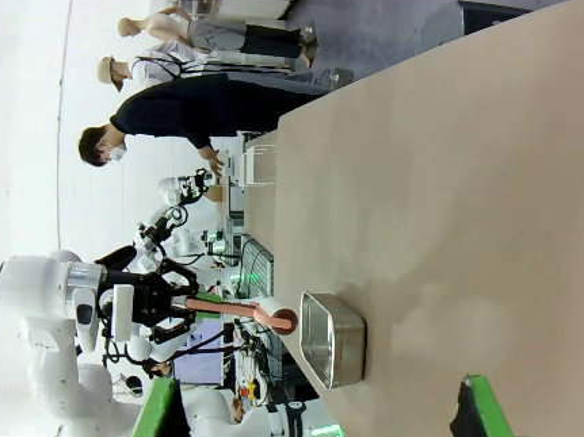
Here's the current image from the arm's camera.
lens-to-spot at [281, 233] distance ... 126 cm
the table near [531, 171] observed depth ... 37 cm
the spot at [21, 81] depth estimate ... 438 cm
